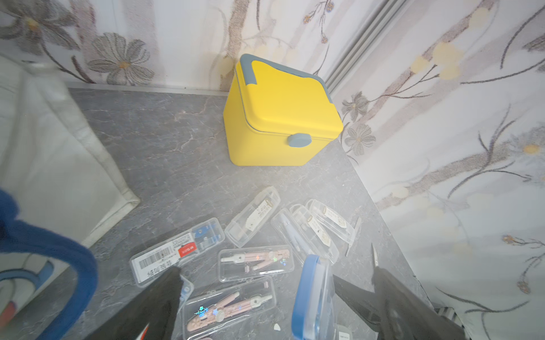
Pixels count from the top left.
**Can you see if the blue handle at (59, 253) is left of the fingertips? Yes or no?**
Yes

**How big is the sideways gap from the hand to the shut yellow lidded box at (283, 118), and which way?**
Right: 1.0 cm

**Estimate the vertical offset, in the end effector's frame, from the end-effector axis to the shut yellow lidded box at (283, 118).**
Up: 1.7 cm

